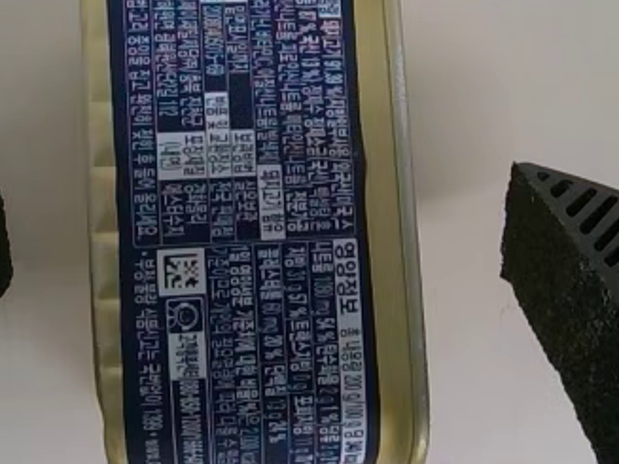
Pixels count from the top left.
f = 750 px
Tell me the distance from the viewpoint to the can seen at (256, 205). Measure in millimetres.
about 115 mm
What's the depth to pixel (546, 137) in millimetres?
about 178 mm
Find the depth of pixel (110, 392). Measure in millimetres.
about 113 mm
